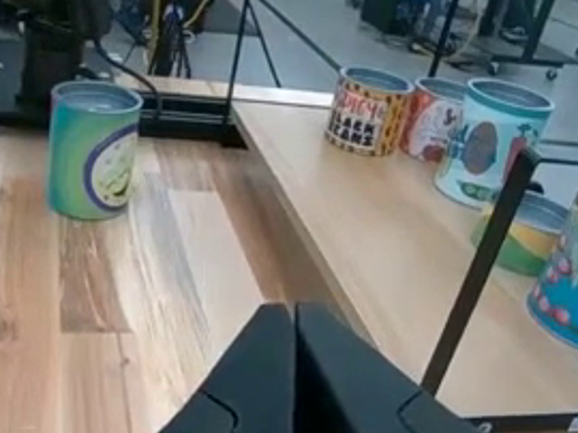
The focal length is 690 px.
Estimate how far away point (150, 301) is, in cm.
44.1
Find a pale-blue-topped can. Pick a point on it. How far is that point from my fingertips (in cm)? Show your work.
Where the fingertips would meet: pixel (287, 335), depth: about 10.9 cm
Pale-blue-topped can: pixel (95, 108), depth: about 50.5 cm
Forward = object depth - fingertip depth = 50.5 - 10.9 = 39.6 cm
Right of the fingertips: about -10.2 cm
Down from the fingertips: about -9.9 cm
Distance = sqrt(forward^2 + right^2 + down^2) = sqrt(39.6^2 + (-10.2)^2 + (-9.9)^2) = 42.1 cm
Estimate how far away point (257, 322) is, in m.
0.095
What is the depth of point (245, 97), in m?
0.708
